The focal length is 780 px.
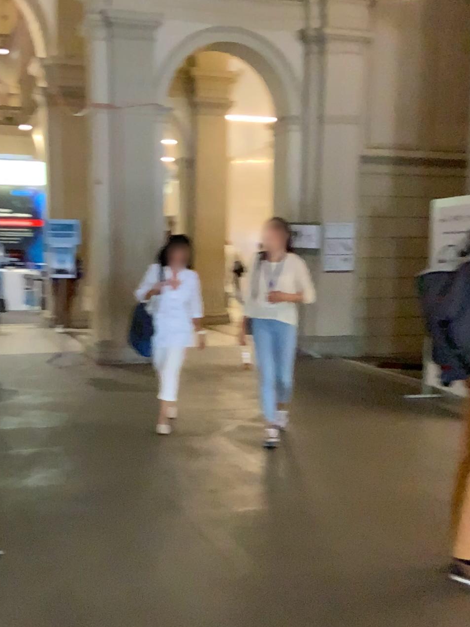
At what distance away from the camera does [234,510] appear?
4.31m

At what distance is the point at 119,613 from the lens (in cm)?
305

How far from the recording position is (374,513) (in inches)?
168

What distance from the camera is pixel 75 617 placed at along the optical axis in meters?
3.01

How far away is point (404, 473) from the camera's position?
16.4 ft

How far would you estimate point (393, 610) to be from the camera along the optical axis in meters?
3.15

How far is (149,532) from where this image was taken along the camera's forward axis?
395cm

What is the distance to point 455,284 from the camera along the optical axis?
3.24m

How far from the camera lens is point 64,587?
328 centimetres
